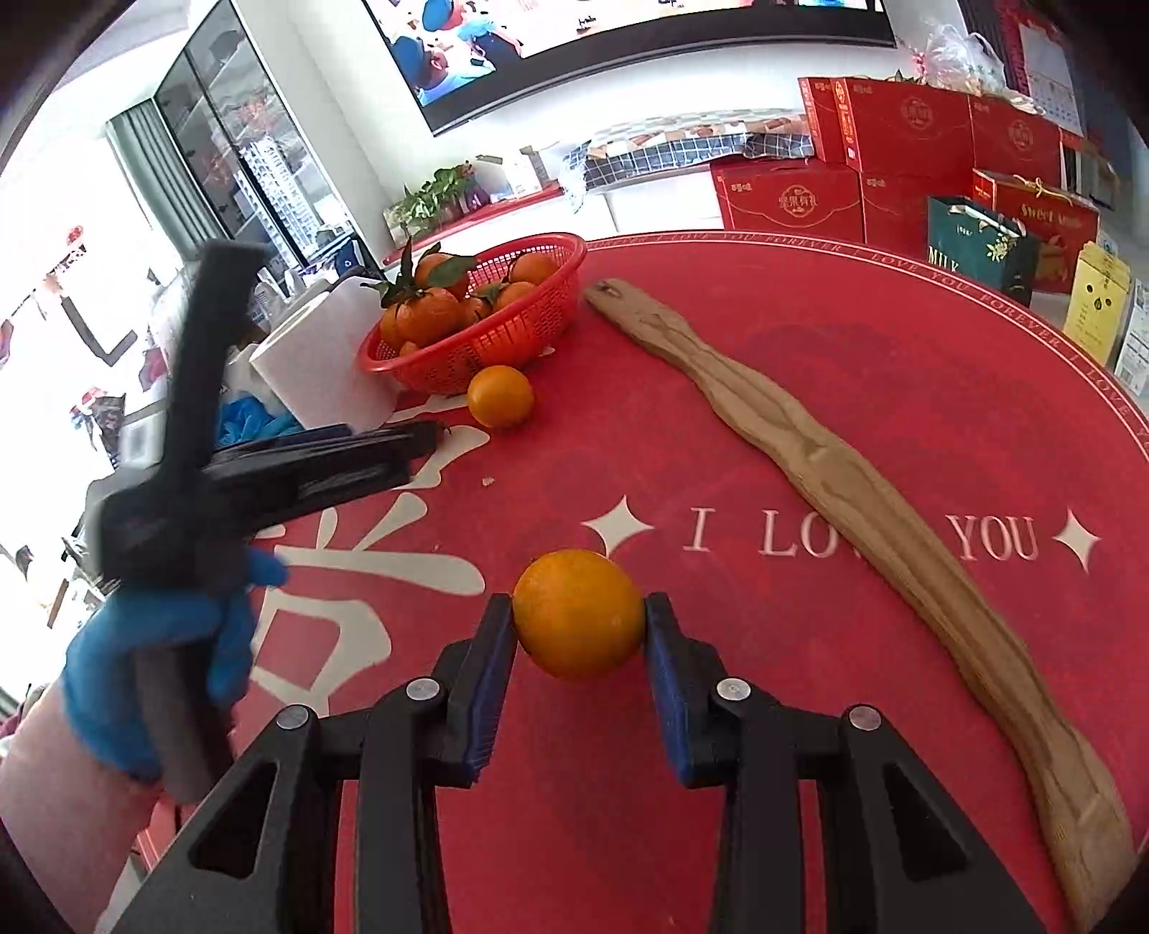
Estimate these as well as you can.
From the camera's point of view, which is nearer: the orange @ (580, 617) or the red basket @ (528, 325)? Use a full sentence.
Comparing the orange @ (580, 617) with the red basket @ (528, 325), the nearer to the camera is the orange.
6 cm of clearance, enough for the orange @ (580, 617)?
yes
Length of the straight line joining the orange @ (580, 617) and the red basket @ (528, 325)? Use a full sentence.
From the orange @ (580, 617) to the red basket @ (528, 325) it is 18.3 cm.
